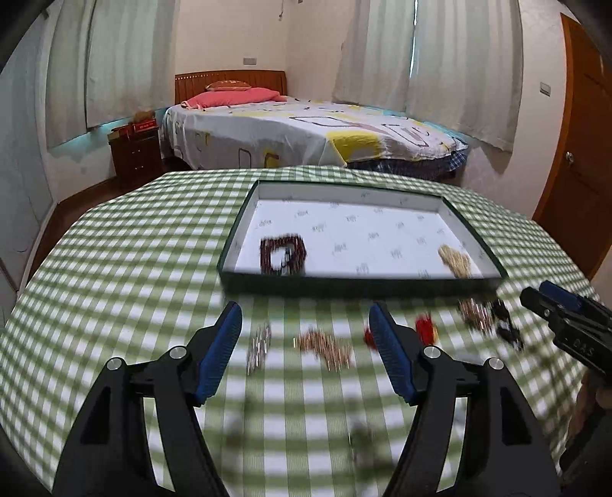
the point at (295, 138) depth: 62 centimetres
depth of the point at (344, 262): 27 centimetres
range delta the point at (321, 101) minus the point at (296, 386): 199 centimetres
